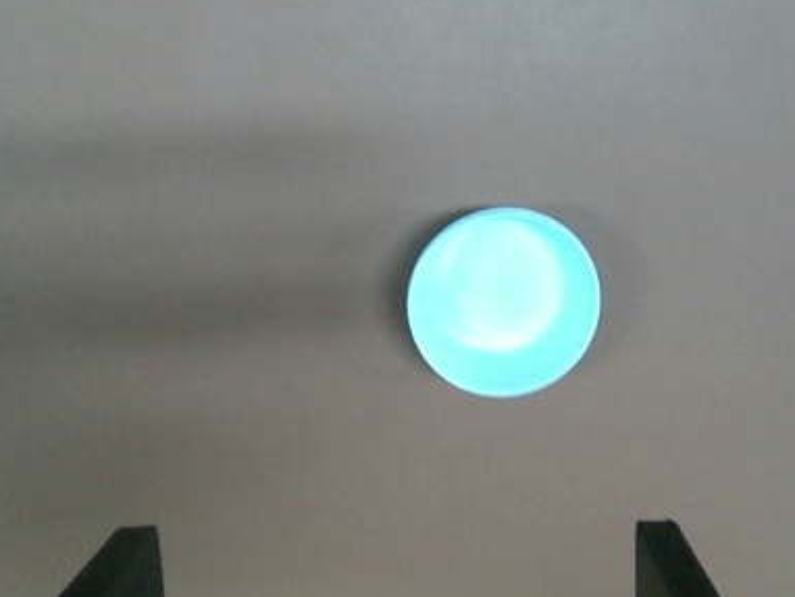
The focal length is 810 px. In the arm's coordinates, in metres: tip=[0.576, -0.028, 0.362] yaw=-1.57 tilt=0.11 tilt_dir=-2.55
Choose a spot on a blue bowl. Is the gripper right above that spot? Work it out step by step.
Blue bowl: pixel (504, 283)
Going straight down, the gripper lands at: (394, 220)
Offset right in the image ≈ 0.070 m
Offset up in the image ≈ -0.042 m
Image right, in the arm's axes = (cos(yaw), sin(yaw)) = (cos(-1.57), sin(-1.57)) = (0.001, -1.000)
Image up, in the arm's axes = (-sin(yaw), cos(yaw)) = (1.000, 0.001)
Move = offset right × image right + offset up × image up = 0.070 × (0.001, -1.000) + (-0.042) × (1.000, 0.001) = (-0.042, -0.070) m
Target = tip + move = (0.576, -0.028) + (-0.042, -0.070) = (0.534, -0.098) m
Distance to move = √((-0.042)² + (-0.070)²) = 0.082 m
Lined up (within 0.02 m)? 0.082 ≥ 0.02, so no
